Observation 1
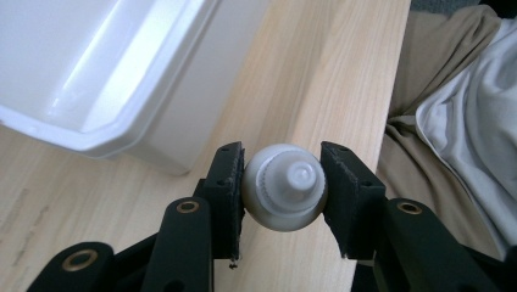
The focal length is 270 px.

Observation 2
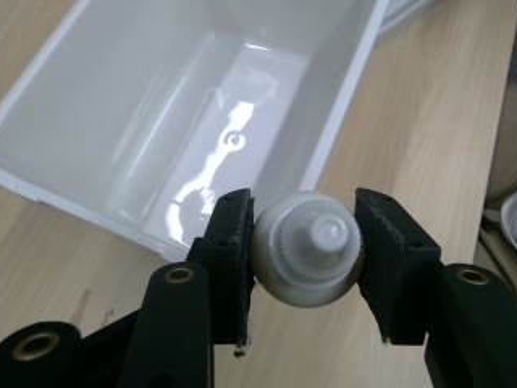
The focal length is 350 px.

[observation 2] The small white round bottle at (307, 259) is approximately 0.028 meters in width.
